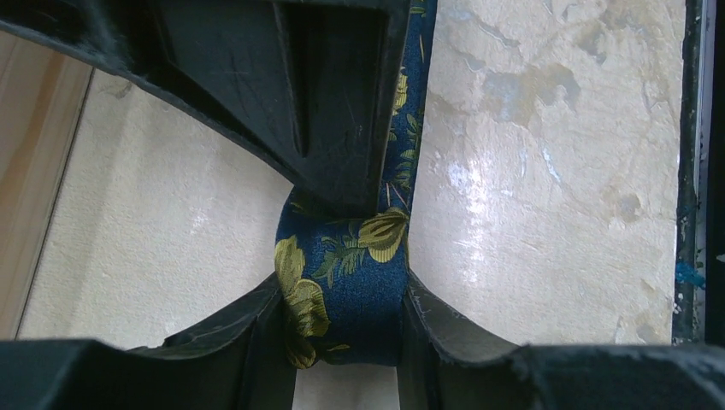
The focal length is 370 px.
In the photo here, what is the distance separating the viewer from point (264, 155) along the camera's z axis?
106 mm

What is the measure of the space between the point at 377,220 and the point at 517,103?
9.8cm

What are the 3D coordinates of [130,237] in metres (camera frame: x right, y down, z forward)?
(-0.099, 0.013, 0.153)

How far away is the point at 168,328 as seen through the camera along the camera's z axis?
0.149 m

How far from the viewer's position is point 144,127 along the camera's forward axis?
15.9cm

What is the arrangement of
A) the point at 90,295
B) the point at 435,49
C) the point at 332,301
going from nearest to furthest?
the point at 332,301 < the point at 90,295 < the point at 435,49

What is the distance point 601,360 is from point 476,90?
15.8cm

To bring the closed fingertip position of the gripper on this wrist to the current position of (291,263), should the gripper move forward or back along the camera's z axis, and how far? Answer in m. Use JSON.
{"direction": "back", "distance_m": 0.031}

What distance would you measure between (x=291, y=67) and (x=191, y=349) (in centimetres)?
5.9

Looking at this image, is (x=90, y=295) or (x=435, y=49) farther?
(x=435, y=49)

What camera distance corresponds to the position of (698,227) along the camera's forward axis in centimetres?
17.8

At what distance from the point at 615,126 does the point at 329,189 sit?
0.147m

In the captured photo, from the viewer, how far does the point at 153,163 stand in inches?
6.20

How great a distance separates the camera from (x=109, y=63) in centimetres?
8.1

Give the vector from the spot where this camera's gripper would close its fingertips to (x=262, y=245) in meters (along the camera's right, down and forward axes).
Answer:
(-0.037, -0.008, 0.007)

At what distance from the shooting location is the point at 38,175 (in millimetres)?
141

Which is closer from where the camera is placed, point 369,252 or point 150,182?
point 369,252

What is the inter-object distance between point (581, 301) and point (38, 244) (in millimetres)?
227

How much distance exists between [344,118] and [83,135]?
0.136 metres

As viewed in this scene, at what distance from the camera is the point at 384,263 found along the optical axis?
11.7 cm

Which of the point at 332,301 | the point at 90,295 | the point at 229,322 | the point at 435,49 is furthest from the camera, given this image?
the point at 435,49

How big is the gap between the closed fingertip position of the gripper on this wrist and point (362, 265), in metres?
0.033

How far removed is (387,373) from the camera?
0.151m

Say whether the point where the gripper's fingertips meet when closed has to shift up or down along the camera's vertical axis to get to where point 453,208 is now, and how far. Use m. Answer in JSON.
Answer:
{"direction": "up", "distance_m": 0.023}

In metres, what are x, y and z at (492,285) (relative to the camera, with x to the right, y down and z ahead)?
(0.054, 0.034, 0.159)

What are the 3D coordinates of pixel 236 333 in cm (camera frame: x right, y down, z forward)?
(-2.7, 2.7, 7.7)

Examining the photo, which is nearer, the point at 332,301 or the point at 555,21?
the point at 332,301
